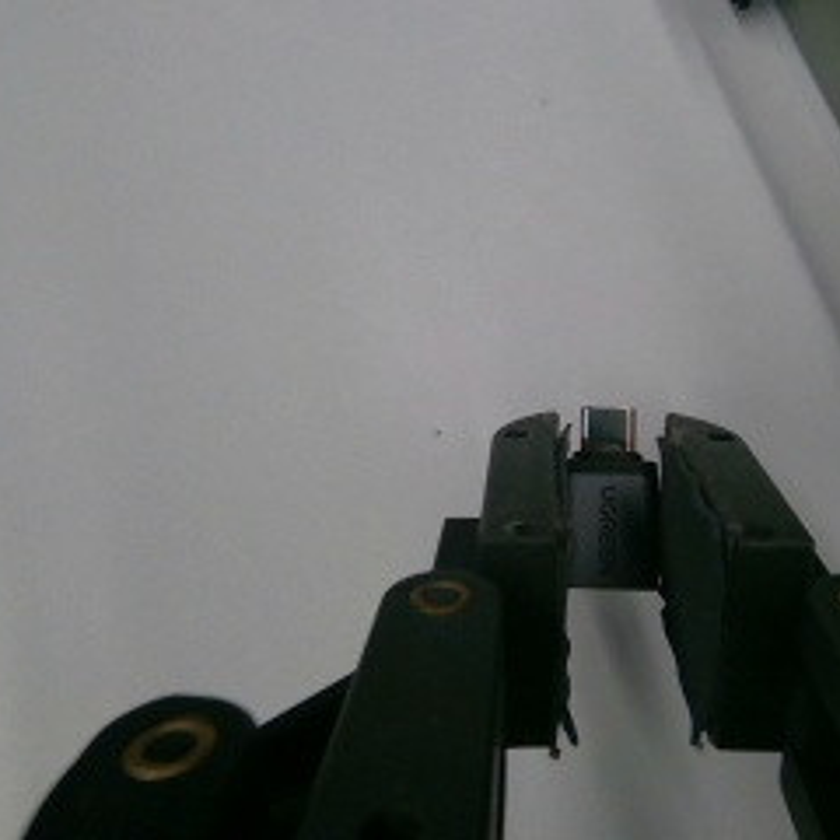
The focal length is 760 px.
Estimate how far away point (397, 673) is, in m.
0.058
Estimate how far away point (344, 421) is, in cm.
14.3
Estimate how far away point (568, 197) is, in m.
0.152
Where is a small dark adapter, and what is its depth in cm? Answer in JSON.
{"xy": [610, 474], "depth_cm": 8.9}
